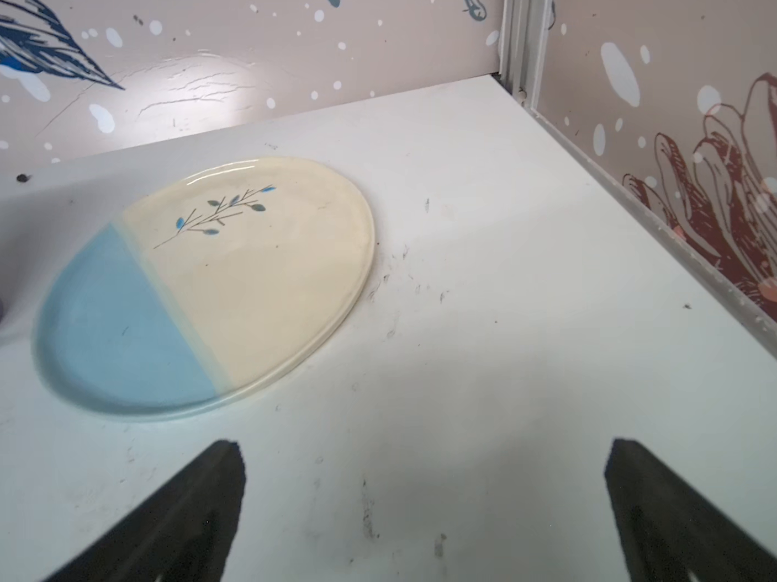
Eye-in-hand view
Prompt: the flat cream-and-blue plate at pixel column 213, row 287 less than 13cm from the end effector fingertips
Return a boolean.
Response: False

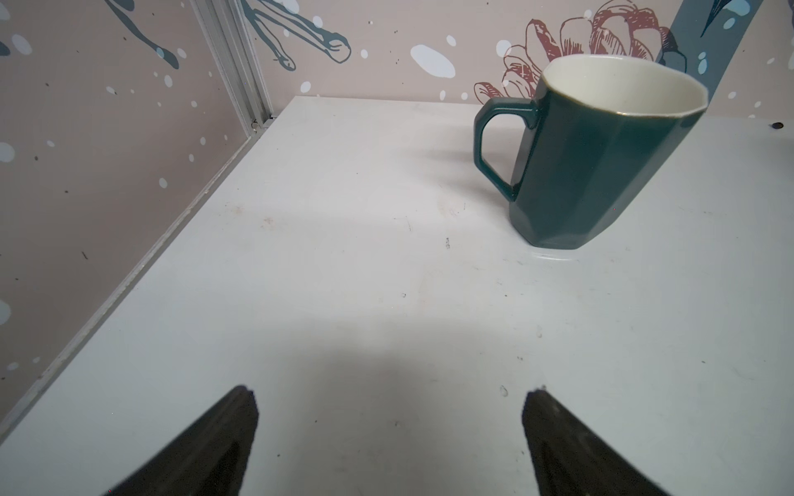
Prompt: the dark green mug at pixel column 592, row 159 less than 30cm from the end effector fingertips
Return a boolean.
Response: True

